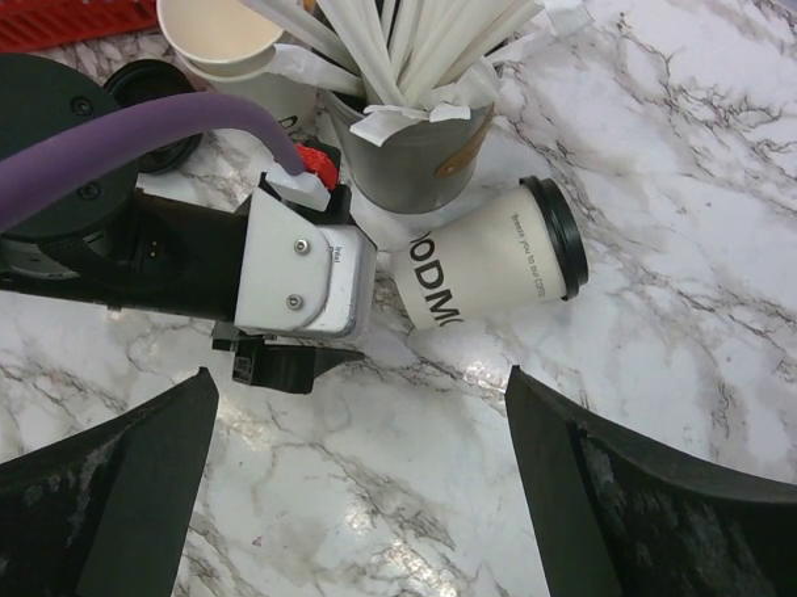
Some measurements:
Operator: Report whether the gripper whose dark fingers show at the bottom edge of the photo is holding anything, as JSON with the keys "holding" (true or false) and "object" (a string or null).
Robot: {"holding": false, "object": null}
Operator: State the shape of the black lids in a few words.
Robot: Round, like a disc
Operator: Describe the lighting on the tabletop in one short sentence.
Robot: The scene is evenly lit, with some bright reflections on the glossy tabletop.
Operator: The black lid @ (562, 249) — left of the gripper or not? (Y/N)
Robot: N.
